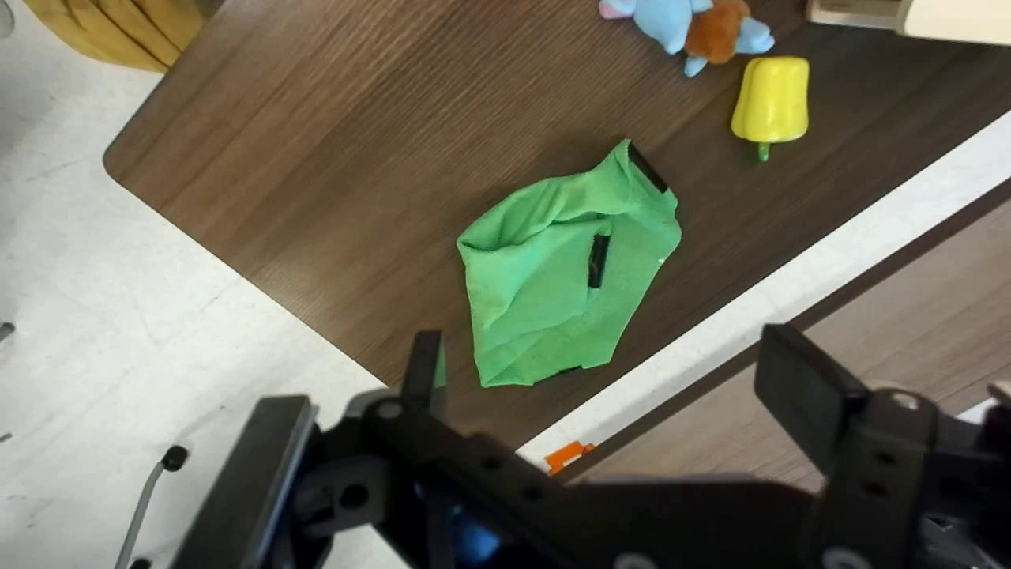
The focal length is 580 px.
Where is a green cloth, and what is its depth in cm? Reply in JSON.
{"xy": [549, 321], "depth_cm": 51.4}
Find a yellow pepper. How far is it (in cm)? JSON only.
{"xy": [770, 113], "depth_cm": 39.5}
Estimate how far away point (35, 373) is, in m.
1.381
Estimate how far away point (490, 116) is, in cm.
43.6
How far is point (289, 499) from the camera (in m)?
0.091
